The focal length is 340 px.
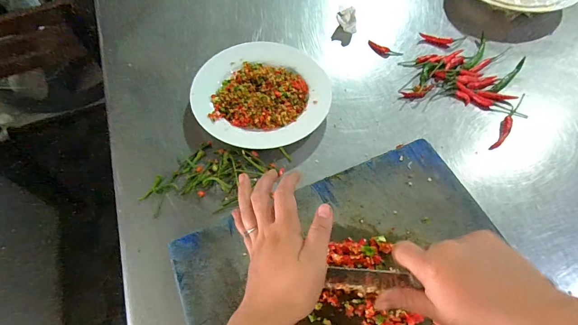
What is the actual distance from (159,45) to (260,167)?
12.32 inches

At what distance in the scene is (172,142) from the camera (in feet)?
1.526

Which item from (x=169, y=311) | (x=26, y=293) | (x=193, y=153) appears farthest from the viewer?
(x=26, y=293)

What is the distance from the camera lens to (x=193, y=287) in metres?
0.351

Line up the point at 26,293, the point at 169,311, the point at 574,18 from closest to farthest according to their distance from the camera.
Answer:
1. the point at 169,311
2. the point at 574,18
3. the point at 26,293

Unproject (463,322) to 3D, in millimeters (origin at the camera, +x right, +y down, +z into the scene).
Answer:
(120, 110, 231)

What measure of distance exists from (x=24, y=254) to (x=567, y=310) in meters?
1.395

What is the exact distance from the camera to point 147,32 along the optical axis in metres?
0.604

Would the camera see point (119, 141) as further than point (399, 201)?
Yes

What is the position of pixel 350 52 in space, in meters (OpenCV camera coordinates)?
(0.103, -0.187, 0.568)

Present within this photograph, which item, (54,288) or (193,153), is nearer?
(193,153)

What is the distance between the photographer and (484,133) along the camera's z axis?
470mm

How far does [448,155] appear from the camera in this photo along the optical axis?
0.455 meters

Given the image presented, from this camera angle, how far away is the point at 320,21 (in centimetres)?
60.5

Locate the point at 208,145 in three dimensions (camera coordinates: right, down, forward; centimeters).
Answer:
(-11.0, -2.4, 45.9)

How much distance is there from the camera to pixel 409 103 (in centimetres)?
50.3

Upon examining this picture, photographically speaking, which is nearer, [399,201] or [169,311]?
[169,311]

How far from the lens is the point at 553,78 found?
0.528 m

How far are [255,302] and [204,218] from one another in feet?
0.543

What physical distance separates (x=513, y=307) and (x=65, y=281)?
140.6 centimetres

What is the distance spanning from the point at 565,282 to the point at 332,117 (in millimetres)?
334

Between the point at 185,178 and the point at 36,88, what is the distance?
1009mm

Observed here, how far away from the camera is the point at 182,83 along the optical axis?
0.531 m
